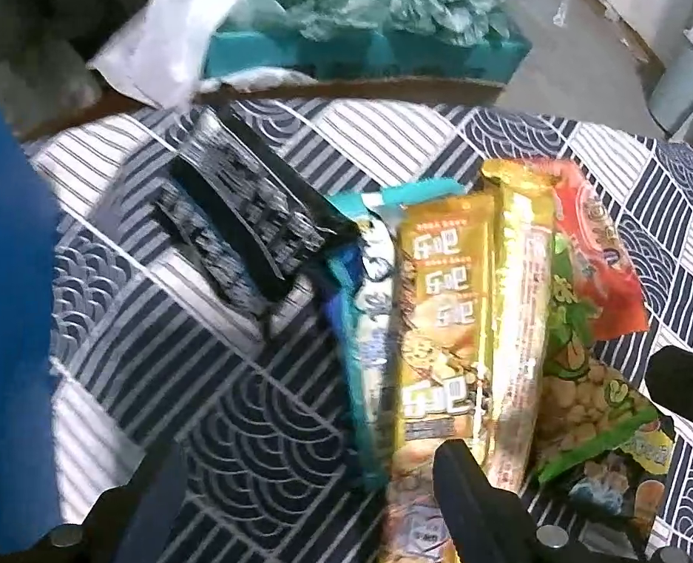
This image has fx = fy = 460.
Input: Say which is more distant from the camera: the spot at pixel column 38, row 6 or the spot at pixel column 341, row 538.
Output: the spot at pixel column 38, row 6
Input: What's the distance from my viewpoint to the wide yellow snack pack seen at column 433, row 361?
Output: 0.178 metres
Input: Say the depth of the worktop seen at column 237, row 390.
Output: 0.217 metres
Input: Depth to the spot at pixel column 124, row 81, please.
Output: 0.374 metres
